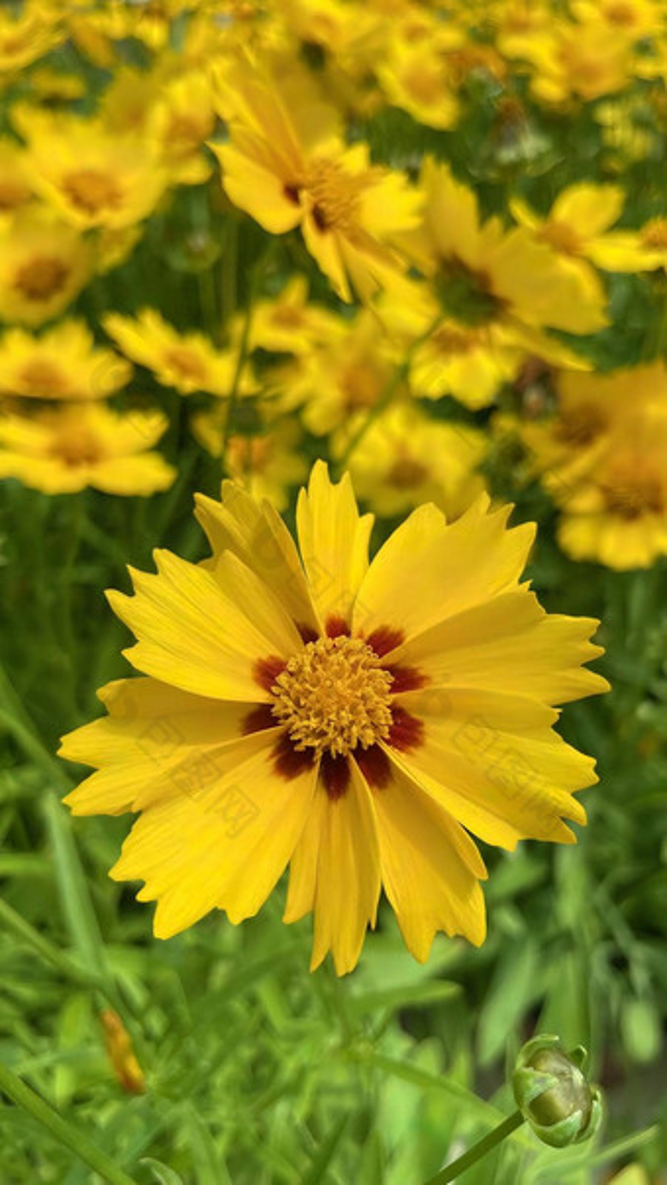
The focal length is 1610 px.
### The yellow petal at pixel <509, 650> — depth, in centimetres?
It's roughly 15.0 centimetres from the lens.

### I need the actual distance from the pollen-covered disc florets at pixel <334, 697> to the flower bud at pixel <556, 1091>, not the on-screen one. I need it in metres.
Around 0.040 metres, point to point.

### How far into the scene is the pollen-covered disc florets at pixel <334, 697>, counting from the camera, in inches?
Around 6.0 inches.

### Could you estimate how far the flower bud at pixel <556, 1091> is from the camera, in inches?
5.4 inches.

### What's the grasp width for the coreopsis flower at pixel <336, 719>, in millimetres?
Close to 51 millimetres.

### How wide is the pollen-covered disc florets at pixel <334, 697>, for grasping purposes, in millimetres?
Close to 11 millimetres.

